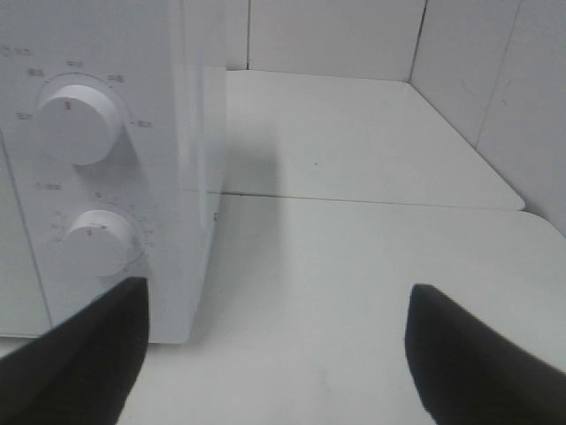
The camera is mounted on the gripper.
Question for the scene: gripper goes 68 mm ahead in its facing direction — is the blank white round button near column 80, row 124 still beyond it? Yes.
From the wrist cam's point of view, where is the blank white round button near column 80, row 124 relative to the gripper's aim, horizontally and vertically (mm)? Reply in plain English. Needs 98 mm to the left and 27 mm up to point at the blank white round button near column 80, row 124.
